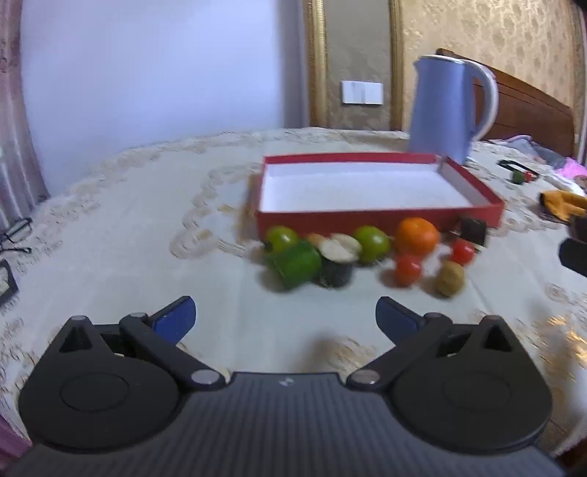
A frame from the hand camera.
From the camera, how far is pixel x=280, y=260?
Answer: About 0.230 meters.
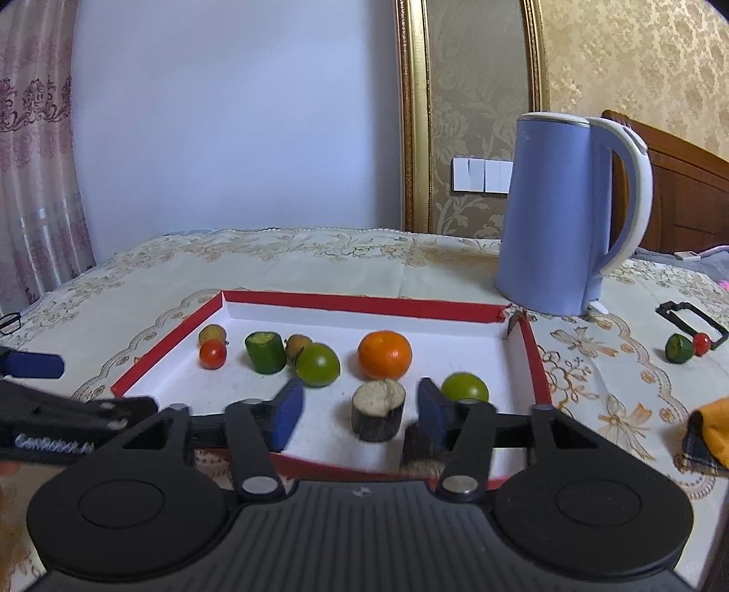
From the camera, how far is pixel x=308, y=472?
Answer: About 0.171 meters.
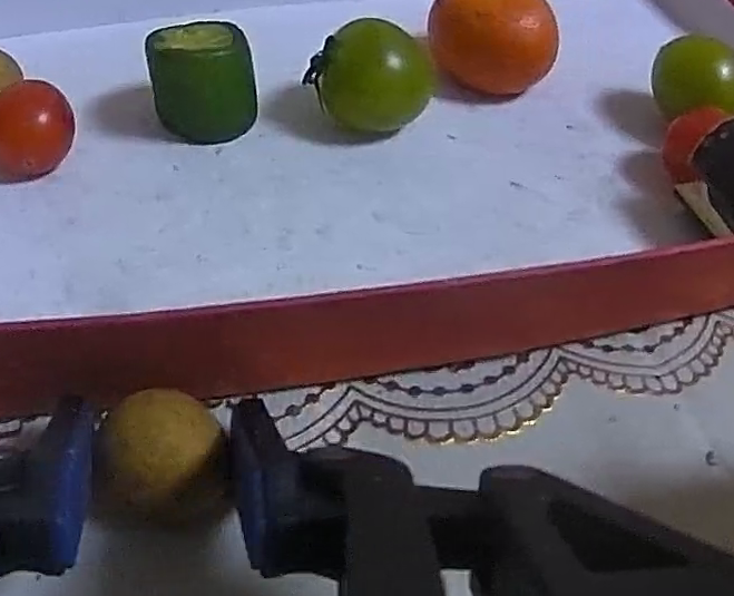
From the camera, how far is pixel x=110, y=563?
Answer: About 0.149 meters.
